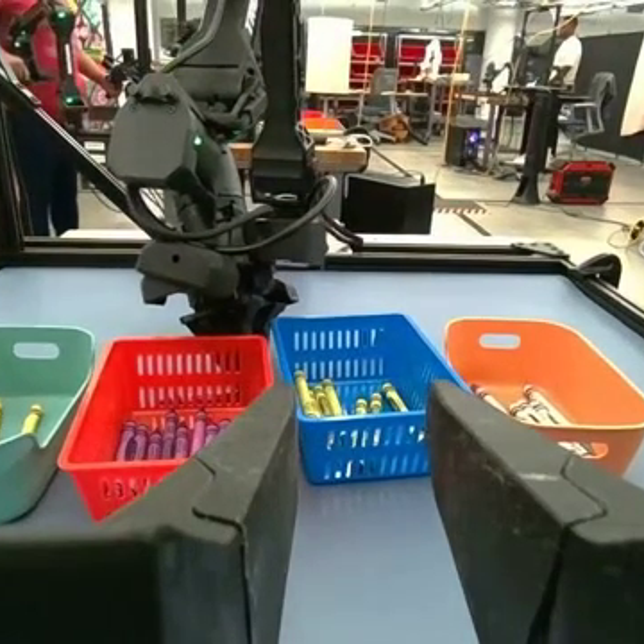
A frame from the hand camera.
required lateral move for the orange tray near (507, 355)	right
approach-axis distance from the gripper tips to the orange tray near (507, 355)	34cm
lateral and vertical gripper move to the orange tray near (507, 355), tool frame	right: 15cm and down: 13cm
